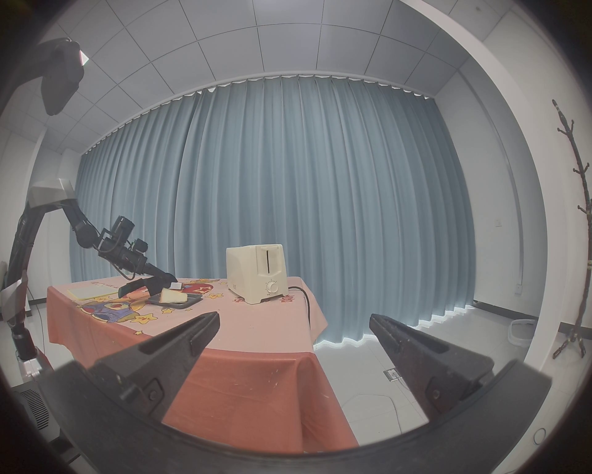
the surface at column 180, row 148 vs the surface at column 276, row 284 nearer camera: surface at column 276, row 284
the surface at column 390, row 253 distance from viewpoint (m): 1.29
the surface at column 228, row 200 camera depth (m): 1.31
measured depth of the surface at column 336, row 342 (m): 1.24
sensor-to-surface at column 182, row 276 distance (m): 1.25
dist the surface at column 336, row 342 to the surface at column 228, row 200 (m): 1.57
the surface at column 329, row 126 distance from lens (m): 1.35
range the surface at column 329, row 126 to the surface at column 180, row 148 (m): 1.53
